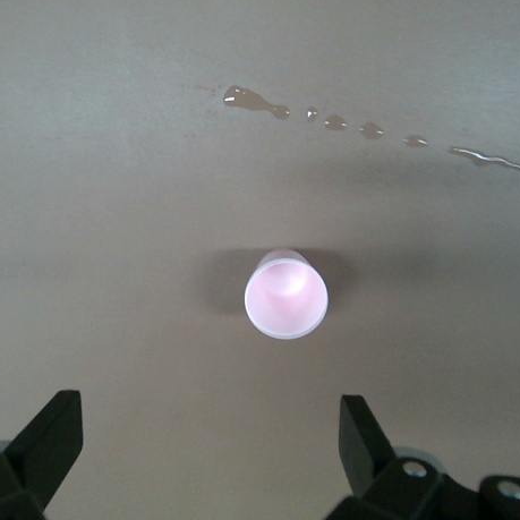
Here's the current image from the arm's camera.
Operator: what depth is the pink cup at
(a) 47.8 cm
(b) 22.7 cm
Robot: (a)
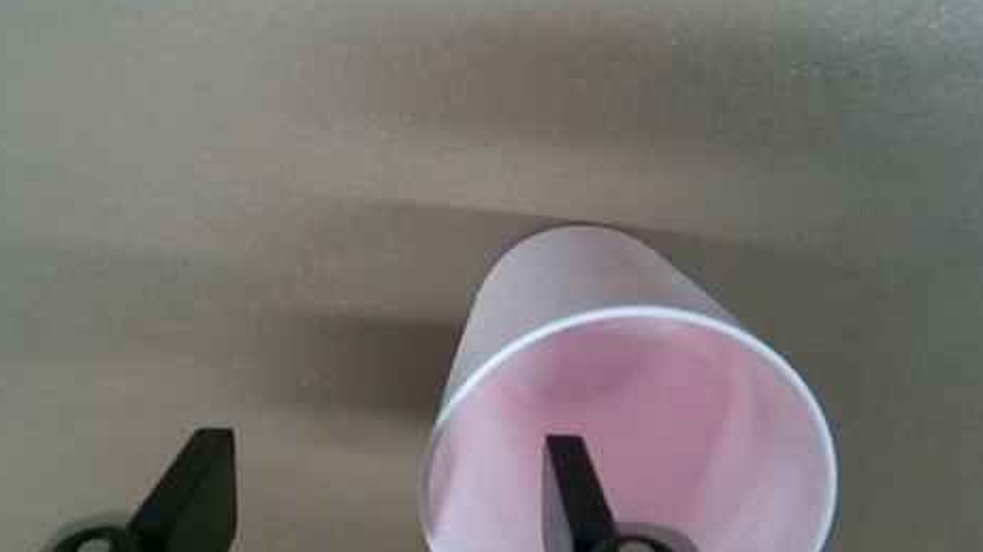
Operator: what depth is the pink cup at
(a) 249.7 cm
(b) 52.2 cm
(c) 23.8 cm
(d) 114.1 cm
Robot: (c)
